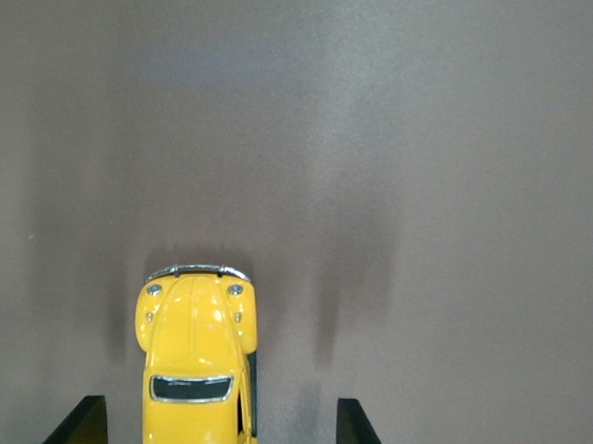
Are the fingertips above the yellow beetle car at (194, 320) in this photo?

No

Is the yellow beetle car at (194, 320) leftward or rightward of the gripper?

Left

